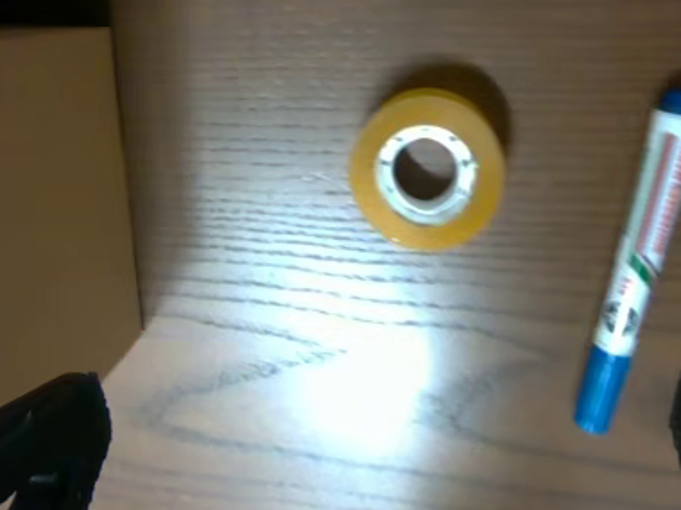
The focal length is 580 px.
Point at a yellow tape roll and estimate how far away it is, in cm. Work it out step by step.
Position in the image: (427, 224)
Endpoints: (374, 117), (484, 227)
Span in the image = √((484 − 374)² + (227 − 117)²) = 156 px
True span ≈ 5.4 cm
Depth = focal length × true span ÷ span in the image = 580 × 5.4 ÷ 156 = 20.1 cm
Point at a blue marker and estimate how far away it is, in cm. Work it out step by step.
Position in the image: (678, 115)
Endpoints: (617, 254), (662, 266)
Span in the image = √((662 − 617)² + (266 − 254)²) = 47 px
True span ≈ 1.6 cm
Depth = focal length × true span ÷ span in the image = 580 × 1.6 ÷ 47 = 19.7 cm
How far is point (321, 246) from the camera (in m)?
0.235
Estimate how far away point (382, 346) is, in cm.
24.8
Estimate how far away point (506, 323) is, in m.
0.238
